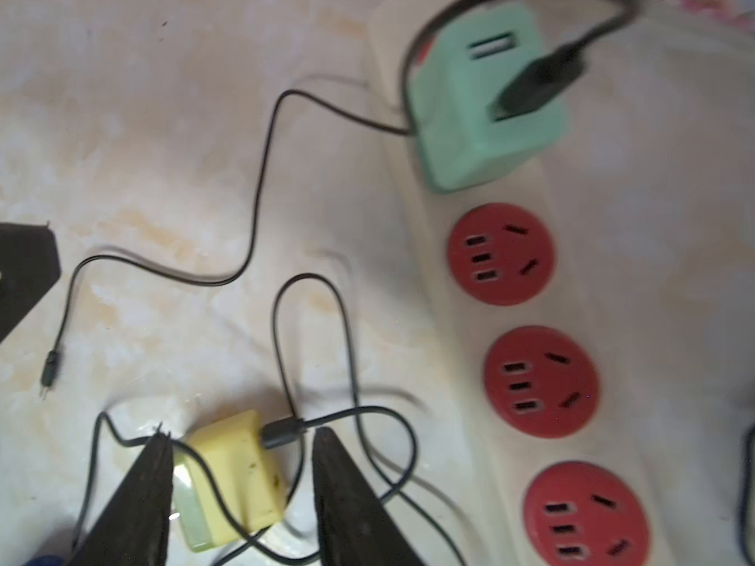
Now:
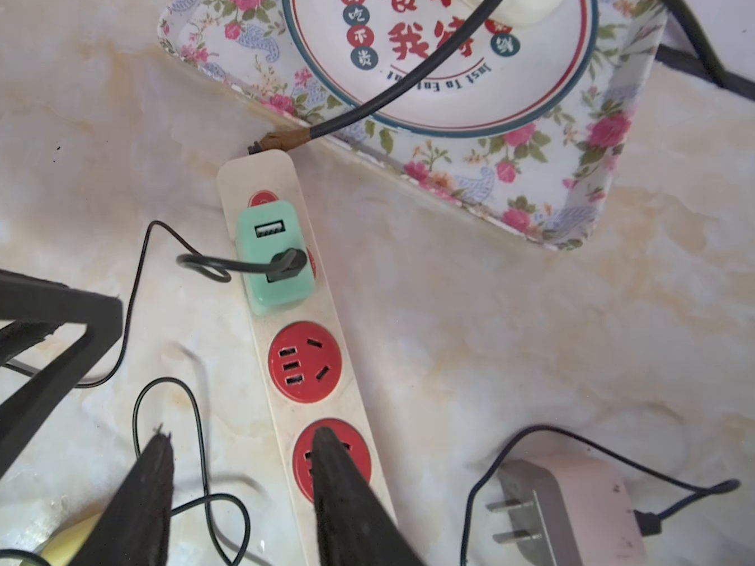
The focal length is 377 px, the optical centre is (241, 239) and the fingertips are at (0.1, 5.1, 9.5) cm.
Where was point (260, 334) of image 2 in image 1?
[436, 218]
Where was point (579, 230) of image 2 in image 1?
out of view
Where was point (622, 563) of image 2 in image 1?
out of view
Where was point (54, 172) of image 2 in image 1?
[162, 52]
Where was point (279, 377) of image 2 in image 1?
[464, 273]
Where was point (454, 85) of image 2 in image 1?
out of view
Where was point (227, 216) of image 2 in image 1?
[384, 74]
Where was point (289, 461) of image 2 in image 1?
[475, 373]
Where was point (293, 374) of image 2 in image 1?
[484, 268]
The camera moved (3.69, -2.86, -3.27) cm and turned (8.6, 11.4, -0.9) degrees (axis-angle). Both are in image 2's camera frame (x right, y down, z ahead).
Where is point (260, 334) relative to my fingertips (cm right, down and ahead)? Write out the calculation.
In image 1: (436, 218)
Lens distortion: small
With the camera's turn undone = (436, 218) rotated by (-8.6, -11.4, 0.9) degrees = (349, 277)
Parallax in x = 349 - 260 = 89 px
Pixels from centre = 349 - 241 = 108 px
Depth = (focal length × move right - pixels from centre × move ahead) / parallax = (377 × 3.69 - 108 × (-3.27)) / 89 = (1391.13 - (-353.16)) / 89 = 1744.29 / 89 = 19.6 cm
Right of the camera ≈ 1.0 cm
Down from the camera ≈ 4.6 cm
Offset = (right, down, depth) - fingertips = (1.0, 4.6, 19.6) - (0.1, 5.1, 9.5) = (0.9, -0.5, 10.1) cm
If I closed now, would that point be between the fingertips? no
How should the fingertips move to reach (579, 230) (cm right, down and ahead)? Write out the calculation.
In image 1: out of view, so can't triangulate
Estimated depth ≈ 21.9 cm
Right of the camera = (x - centre x) × depth / focal length = (579 - 241) × 21.9 / 377 = 19.6 cm
Down from the camera = (y - centre y) × depth / focal length = (230 - 239) × 21.9 / 377 = -0.5 cm
Offset = (right, down, depth) - fingertips = (19.6, -0.5, 21.9) - (0.1, 5.1, 9.5) = (19.5, -5.6, 12.4) cm
If I closed now, would that point be between the fingertips? no
